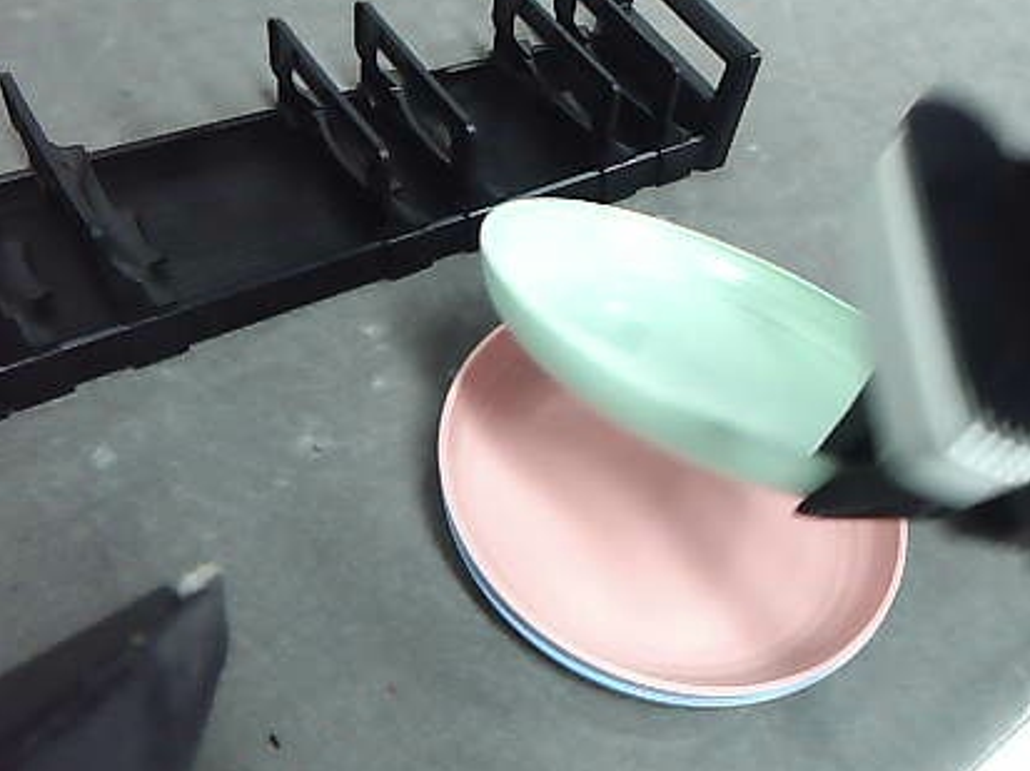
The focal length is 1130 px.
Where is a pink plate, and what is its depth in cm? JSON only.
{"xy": [677, 577], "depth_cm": 46.8}
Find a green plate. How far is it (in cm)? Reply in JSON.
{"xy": [726, 360], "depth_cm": 43.2}
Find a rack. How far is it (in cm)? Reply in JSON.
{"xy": [83, 265], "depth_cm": 49.7}
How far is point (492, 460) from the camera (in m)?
0.48
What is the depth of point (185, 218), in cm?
53.3
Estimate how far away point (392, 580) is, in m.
0.45
